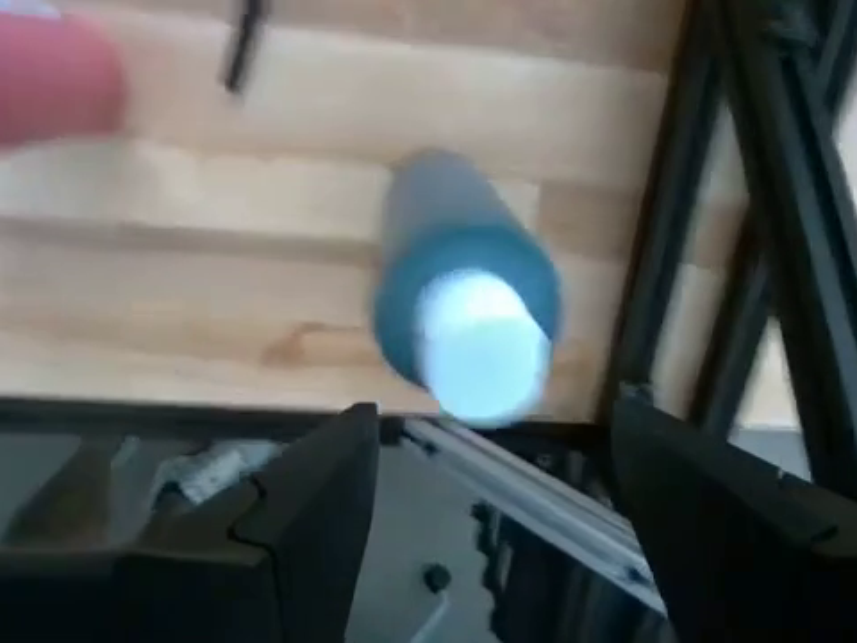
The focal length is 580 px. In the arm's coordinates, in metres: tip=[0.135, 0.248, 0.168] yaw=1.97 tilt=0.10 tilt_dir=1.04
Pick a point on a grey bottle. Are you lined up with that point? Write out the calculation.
Grey bottle: pixel (466, 313)
Spot straight below the gripper: (495, 378)
Error right in the image ≈ -0.007 m
Error up in the image ≈ 0.013 m
Image right, in the arm's axes = (cos(yaw), sin(yaw)) = (cos(1.97), sin(1.97)) = (-0.389, 0.921)
Image up, in the arm's axes = (-sin(yaw), cos(yaw)) = (-0.921, -0.389)
Move = error right × image right + error up × image up = -0.007 × (-0.389, 0.921) + 0.013 × (-0.921, -0.389) = (-0.009, -0.012) m
Goal = tip + move = (0.135, 0.248) + (-0.009, -0.012) = (0.126, 0.236) m
Distance to move = √((-0.009)² + (-0.012)²) = 0.015 m
Lined up (within 0.02 m)? 0.015 < 0.02, so yes
